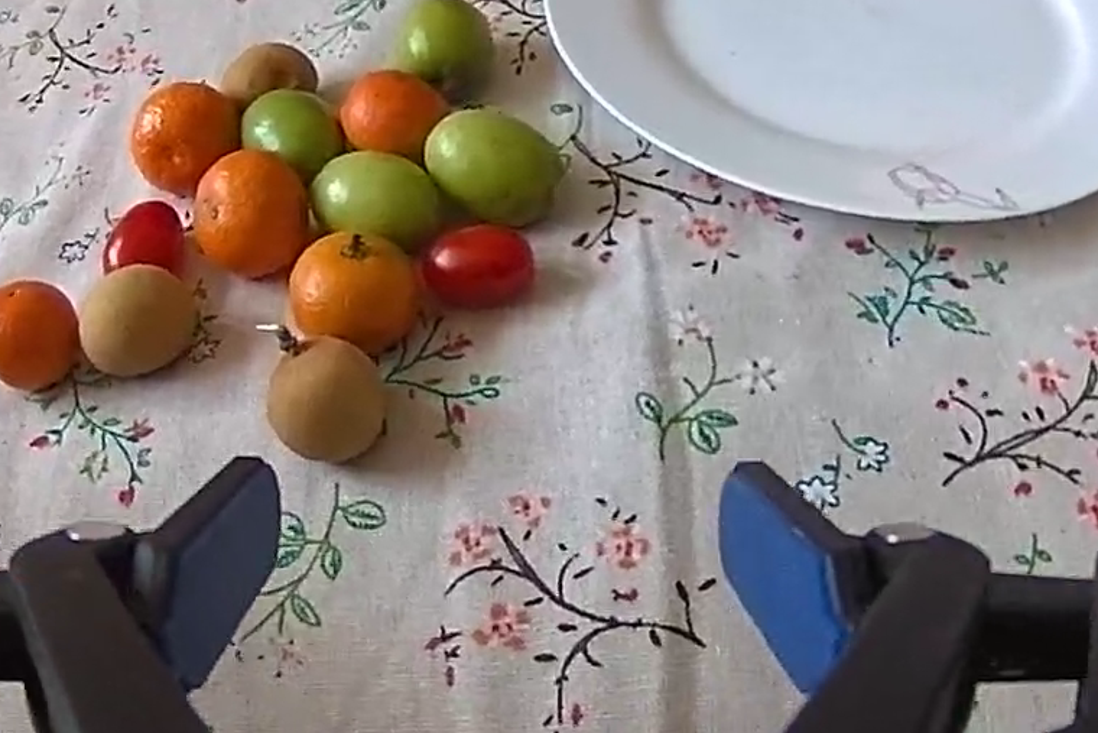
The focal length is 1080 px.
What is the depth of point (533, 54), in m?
0.333
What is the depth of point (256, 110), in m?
0.299
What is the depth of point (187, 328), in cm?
26.7
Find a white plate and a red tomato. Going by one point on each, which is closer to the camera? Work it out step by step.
White plate: at (851, 28), depth ≈ 32.1 cm
Red tomato: at (481, 263), depth ≈ 26.0 cm
Compare the depths: 26.0 < 32.1
Answer: red tomato
